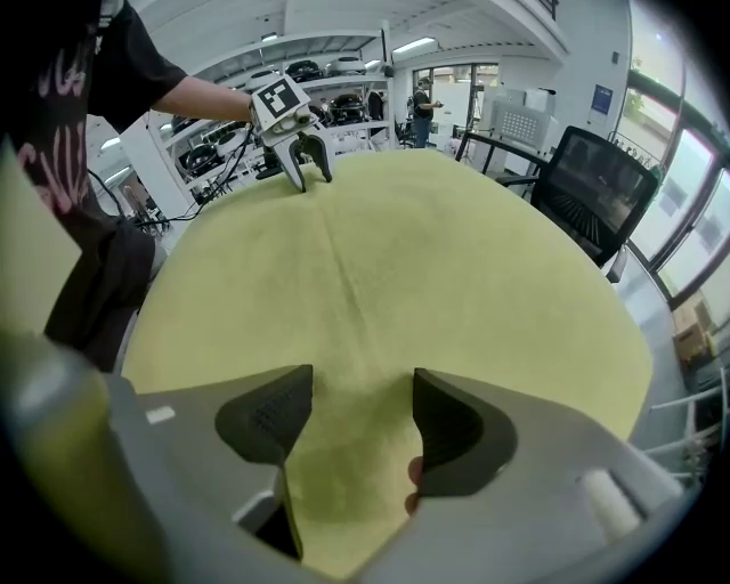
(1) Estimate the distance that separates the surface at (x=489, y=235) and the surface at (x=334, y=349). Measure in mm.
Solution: Roughly 214 millimetres.
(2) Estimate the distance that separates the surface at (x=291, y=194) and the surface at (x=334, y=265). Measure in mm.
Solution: Roughly 229 millimetres.
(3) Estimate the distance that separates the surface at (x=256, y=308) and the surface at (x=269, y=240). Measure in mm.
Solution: Roughly 109 millimetres.
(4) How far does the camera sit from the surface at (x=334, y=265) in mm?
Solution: Roughly 176 millimetres.
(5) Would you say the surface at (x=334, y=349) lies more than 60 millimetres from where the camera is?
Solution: Yes.
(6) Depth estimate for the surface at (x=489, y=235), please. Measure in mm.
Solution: Roughly 180 millimetres.
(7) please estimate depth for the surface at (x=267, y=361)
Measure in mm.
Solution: Roughly 125 millimetres.
